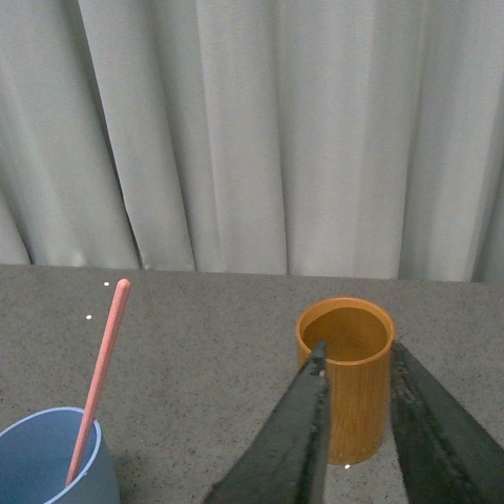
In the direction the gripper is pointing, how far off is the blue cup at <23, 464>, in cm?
10.5 centimeters.
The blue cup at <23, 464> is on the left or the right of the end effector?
Left.
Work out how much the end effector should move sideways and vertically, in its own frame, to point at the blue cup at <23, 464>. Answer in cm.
Left: 21.5 centimeters; down: 20.6 centimeters.
